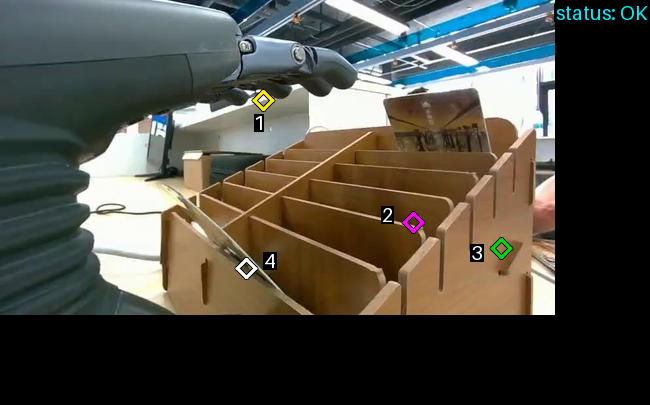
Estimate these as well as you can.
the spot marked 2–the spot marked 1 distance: 50.7cm
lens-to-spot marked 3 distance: 13.3cm
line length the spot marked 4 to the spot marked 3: 12.0cm
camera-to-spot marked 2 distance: 13.0cm
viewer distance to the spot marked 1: 60.4cm
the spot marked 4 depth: 12.3cm
